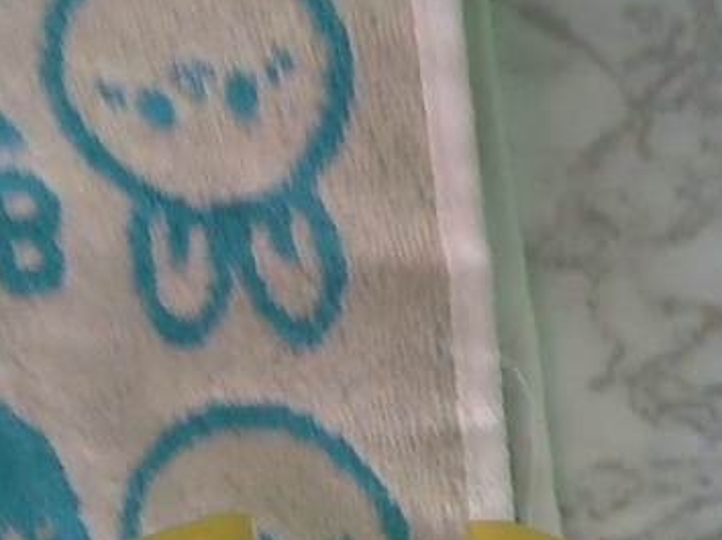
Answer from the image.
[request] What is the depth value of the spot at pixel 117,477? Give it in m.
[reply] 0.145 m
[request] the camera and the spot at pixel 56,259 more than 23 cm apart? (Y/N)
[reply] N
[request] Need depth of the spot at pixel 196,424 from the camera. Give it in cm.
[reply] 14.0 cm
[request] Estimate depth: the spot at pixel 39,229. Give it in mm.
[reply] 143 mm
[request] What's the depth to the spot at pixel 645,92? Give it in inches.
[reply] 4.4 in
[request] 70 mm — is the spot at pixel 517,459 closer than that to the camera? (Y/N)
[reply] N
